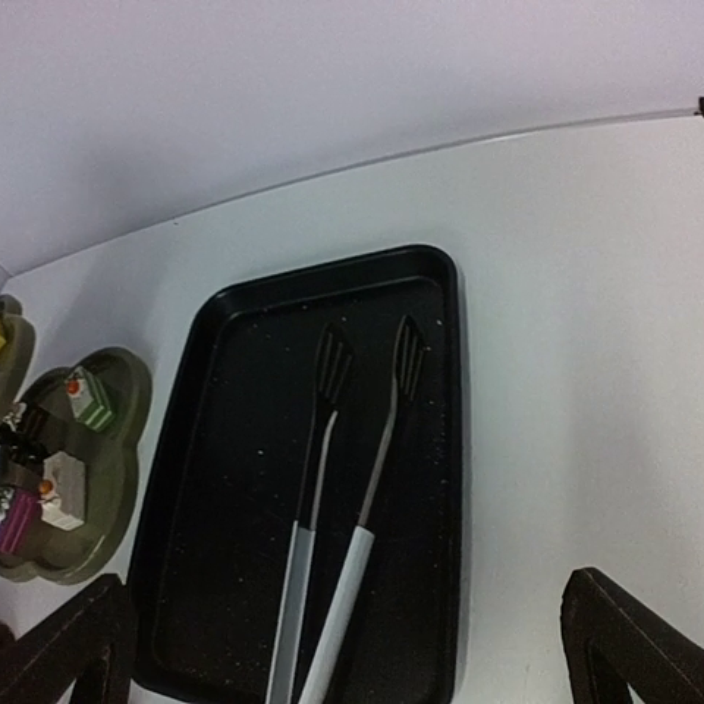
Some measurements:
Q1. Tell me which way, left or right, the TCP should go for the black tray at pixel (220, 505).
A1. Pretty sure it's left.

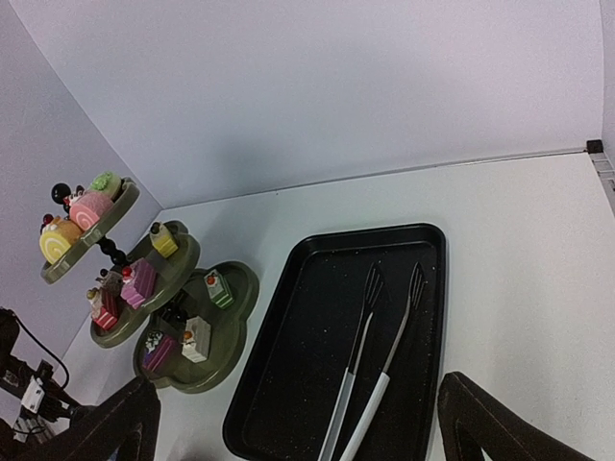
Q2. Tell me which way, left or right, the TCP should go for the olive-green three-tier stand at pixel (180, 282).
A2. Pretty sure it's left.

